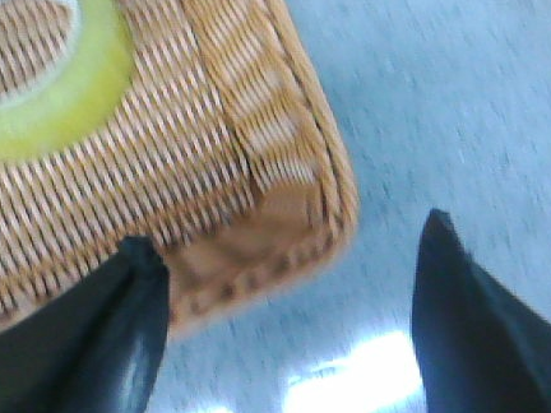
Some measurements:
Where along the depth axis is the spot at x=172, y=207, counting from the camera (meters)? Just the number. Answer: 0.319
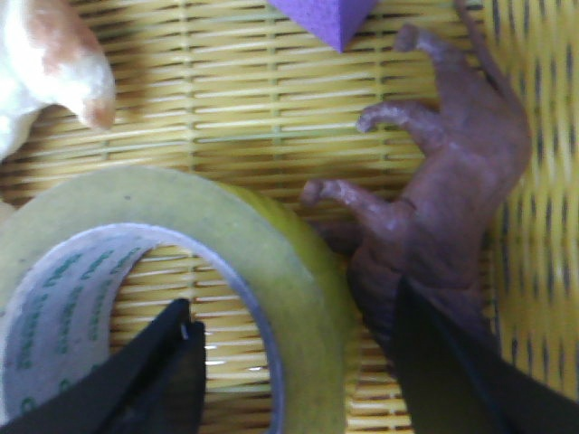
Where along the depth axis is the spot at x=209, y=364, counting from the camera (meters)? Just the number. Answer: 0.168
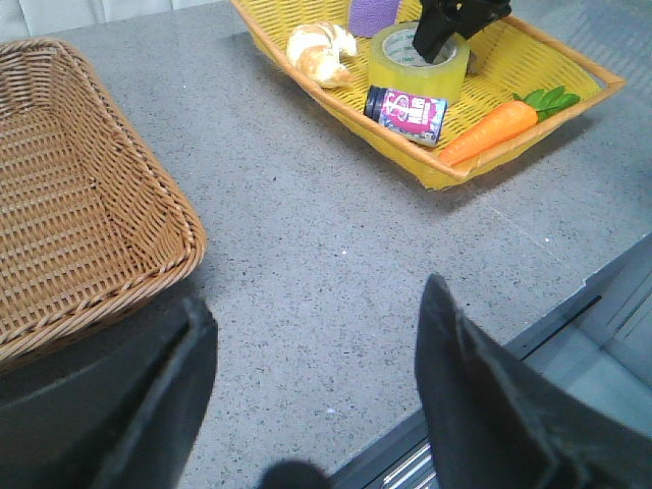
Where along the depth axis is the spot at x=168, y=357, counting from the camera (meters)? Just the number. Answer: 0.089
